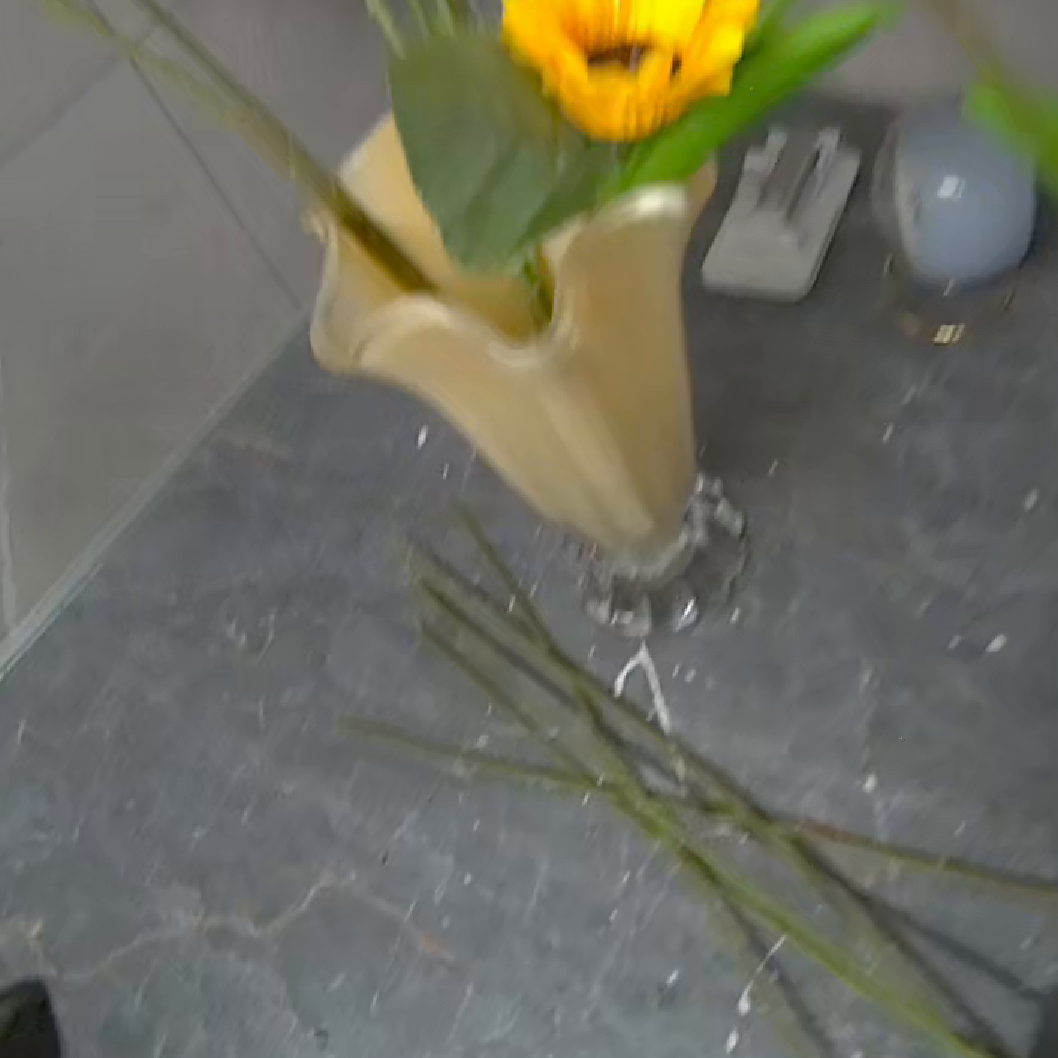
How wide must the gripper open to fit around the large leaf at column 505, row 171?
0.058 m
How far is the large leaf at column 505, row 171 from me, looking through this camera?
0.274 m
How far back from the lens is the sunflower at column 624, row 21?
0.284 m
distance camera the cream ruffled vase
0.334 m
